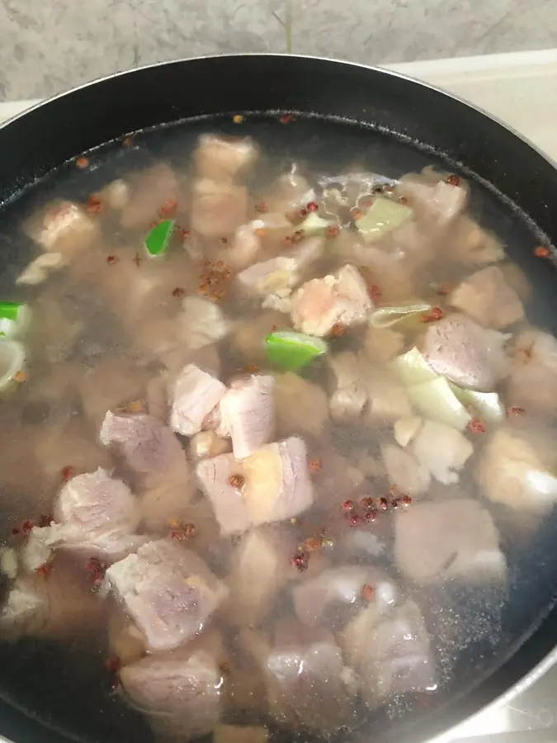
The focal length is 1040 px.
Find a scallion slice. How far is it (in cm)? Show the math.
Pixel: (293, 349)
Endpoints: (266, 348), (326, 350)
Size in pixels = √((326 − 266)² + (350 − 348)²) = 60 px
Actual size ≈ 2.4 cm
Depth = focal length × actual size / size in pixels = 1040 × 2.4 / 60 = 41.6 cm
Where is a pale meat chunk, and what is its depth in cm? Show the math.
Pixel: (151, 465)
Endpoints: (124, 414), (180, 518)
Size in pixels = √((180 − 124)² + (518 − 414)²) = 118 px
Actual size ≈ 4.6 cm
Depth = focal length × actual size / size in pixels = 1040 × 4.6 / 118 = 40.5 cm
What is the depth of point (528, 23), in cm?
47.8
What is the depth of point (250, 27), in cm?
46.3
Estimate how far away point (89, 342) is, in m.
0.428
